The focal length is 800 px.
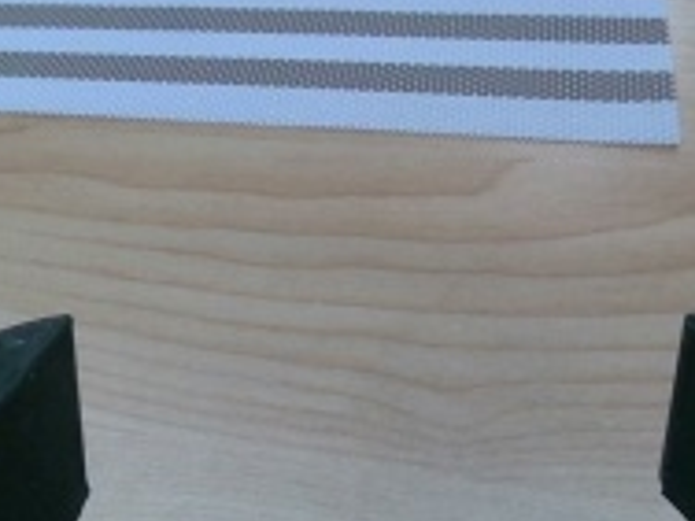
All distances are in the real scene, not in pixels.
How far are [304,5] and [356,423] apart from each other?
0.138 metres

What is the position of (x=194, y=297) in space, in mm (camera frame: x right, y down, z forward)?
(-36, 9, 185)

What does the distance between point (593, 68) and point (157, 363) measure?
13.8 cm

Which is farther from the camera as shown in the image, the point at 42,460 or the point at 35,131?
the point at 35,131

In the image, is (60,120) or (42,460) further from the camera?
(60,120)

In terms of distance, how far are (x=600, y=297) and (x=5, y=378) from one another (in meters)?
0.134

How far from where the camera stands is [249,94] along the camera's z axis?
22.5 cm

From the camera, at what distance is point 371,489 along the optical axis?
0.509 feet

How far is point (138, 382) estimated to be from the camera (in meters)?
0.173

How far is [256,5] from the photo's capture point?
24.8cm

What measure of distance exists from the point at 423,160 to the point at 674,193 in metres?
0.060

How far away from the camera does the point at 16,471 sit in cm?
7.6

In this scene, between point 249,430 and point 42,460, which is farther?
point 249,430

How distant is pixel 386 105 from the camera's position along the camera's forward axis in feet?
0.715

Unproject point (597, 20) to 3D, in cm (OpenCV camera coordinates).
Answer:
(6.9, -6.7, 23.2)

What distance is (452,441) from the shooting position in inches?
6.30

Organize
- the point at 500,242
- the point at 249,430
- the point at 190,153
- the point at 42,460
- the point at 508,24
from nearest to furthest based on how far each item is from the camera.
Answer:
the point at 42,460, the point at 249,430, the point at 500,242, the point at 190,153, the point at 508,24

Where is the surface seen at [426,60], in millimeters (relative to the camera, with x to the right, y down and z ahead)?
(22, -55, 227)

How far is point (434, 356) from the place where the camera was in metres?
0.172

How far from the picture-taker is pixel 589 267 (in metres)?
0.183

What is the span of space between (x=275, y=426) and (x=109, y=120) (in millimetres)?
107

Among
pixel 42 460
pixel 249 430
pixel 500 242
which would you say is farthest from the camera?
pixel 500 242

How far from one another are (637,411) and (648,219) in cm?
5.0
